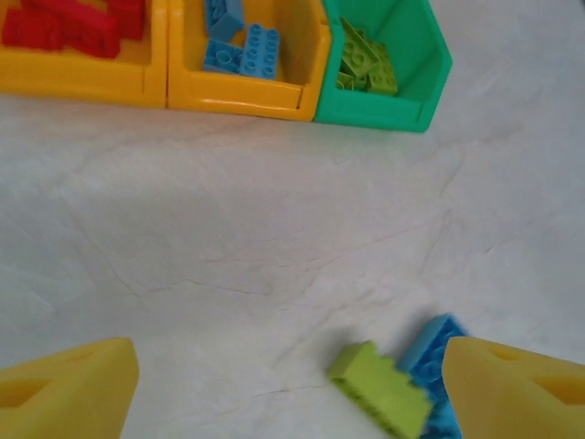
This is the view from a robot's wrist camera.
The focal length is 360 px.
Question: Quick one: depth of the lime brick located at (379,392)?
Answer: 23.5 centimeters.

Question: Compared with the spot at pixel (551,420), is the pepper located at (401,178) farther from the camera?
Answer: Pepper not visible.

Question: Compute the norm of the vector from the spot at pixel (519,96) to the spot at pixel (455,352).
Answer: 51.5 centimeters.

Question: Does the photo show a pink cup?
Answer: Nope.

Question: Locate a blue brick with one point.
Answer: (430,351)

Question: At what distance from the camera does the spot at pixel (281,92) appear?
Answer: 29.1 centimeters.

